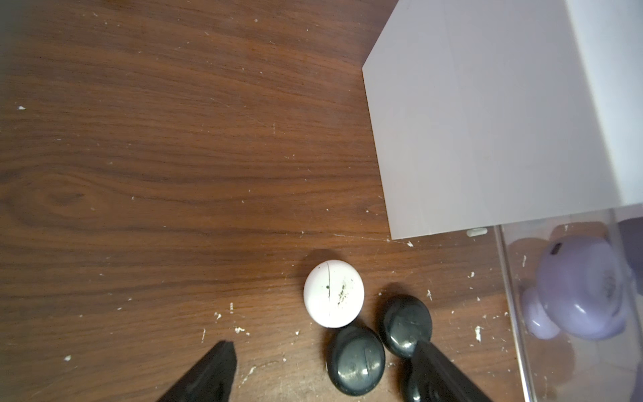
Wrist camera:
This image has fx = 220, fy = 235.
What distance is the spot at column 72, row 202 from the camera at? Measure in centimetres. It's 15.3 centimetres away.
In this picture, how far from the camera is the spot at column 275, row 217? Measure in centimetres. 18.9 centimetres, roughly.
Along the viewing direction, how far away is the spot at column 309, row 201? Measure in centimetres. Around 19.9 centimetres.
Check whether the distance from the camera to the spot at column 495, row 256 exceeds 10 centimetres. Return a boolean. True
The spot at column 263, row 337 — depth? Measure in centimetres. 17.5 centimetres.
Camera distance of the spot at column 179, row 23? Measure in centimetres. Estimated at 18.8 centimetres.
